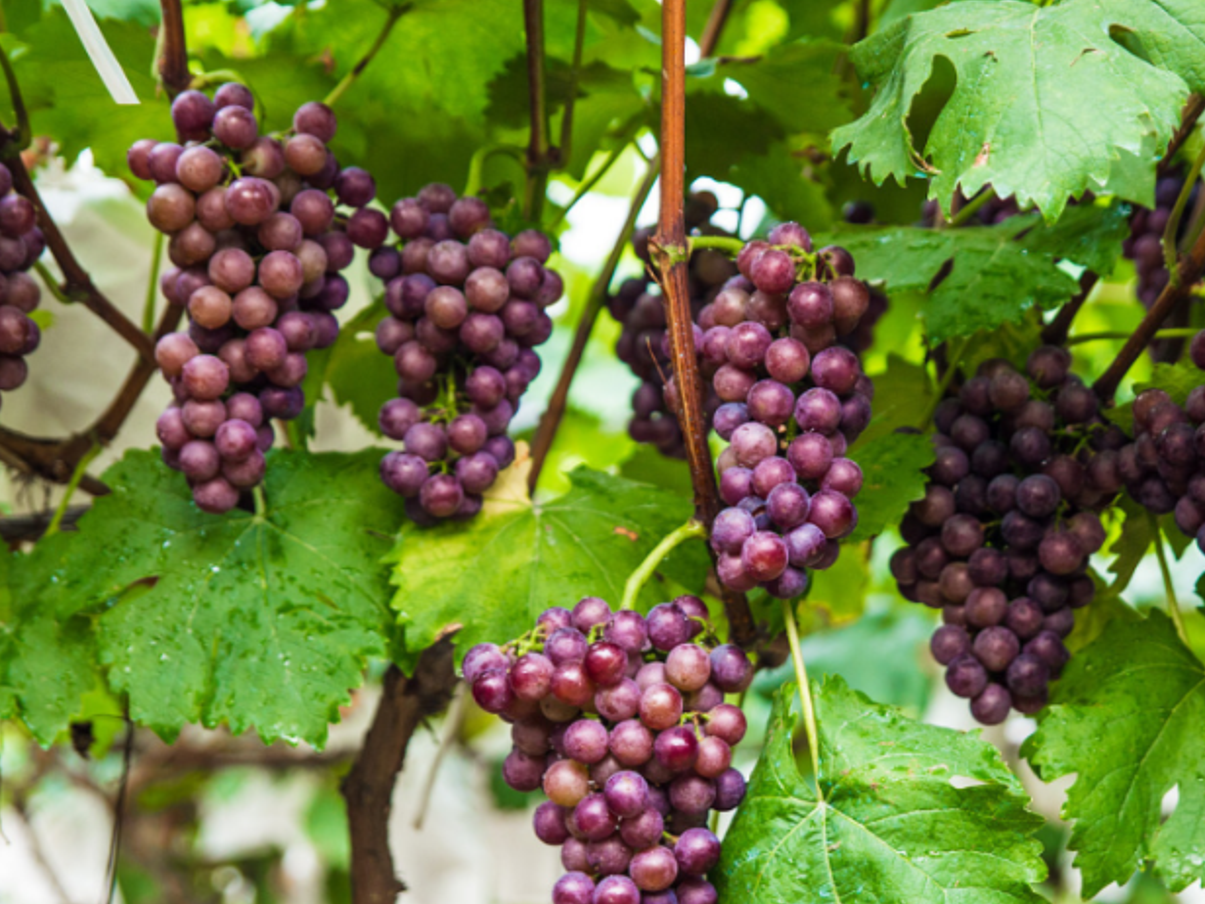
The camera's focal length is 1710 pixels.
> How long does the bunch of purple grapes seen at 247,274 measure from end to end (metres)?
About 0.175 metres
